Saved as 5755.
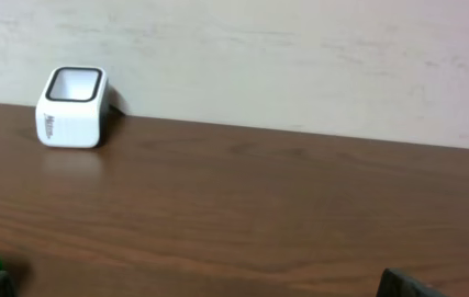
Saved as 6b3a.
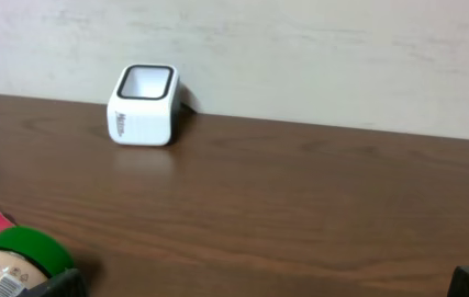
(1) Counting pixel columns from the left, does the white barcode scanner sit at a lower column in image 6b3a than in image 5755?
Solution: no
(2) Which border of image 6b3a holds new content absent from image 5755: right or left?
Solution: left
